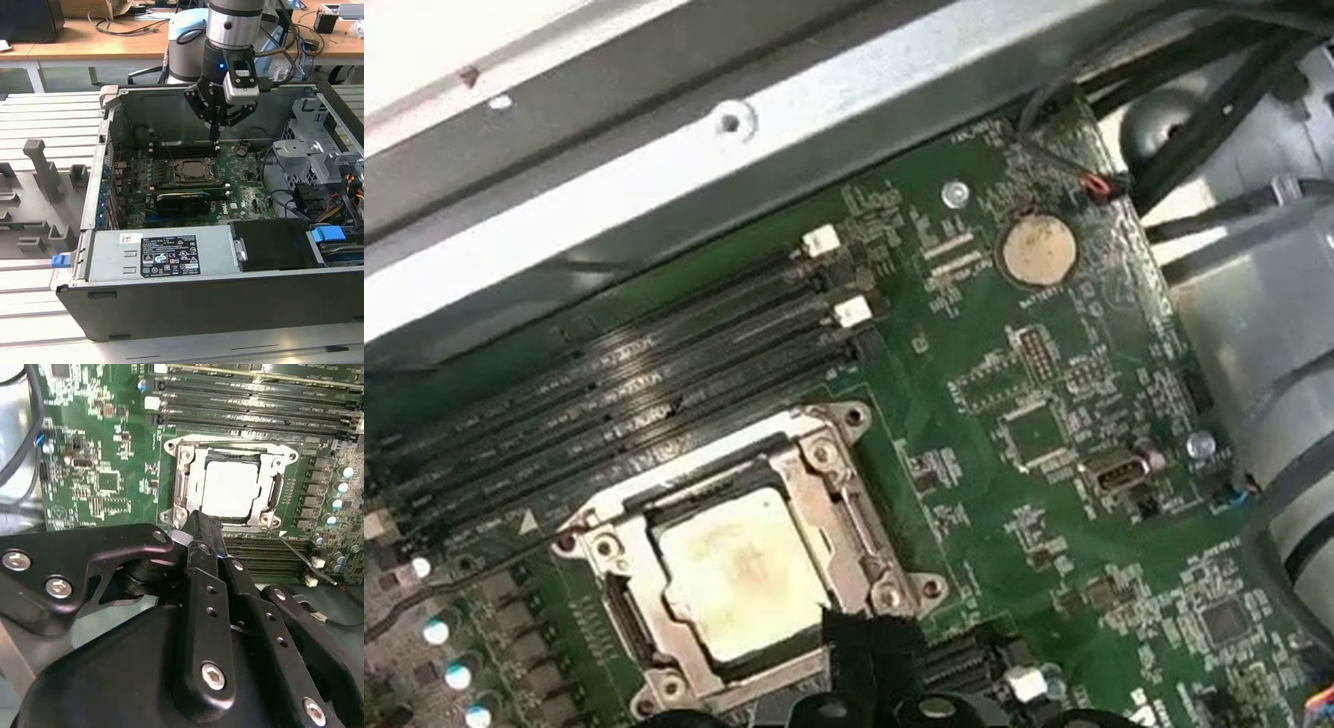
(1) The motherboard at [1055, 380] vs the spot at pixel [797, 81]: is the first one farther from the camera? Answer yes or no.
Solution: yes
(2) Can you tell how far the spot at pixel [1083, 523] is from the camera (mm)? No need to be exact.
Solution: Looks like 252 millimeters.
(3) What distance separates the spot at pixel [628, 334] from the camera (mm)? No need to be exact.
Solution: About 243 millimeters.
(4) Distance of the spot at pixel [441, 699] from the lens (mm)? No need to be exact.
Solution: About 258 millimeters.
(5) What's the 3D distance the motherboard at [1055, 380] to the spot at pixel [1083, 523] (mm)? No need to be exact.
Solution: About 43 millimeters, straight-line.
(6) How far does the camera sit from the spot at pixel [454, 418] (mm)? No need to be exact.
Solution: Roughly 248 millimeters.
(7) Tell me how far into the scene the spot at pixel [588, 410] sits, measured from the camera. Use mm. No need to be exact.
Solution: Maybe 247 millimeters.
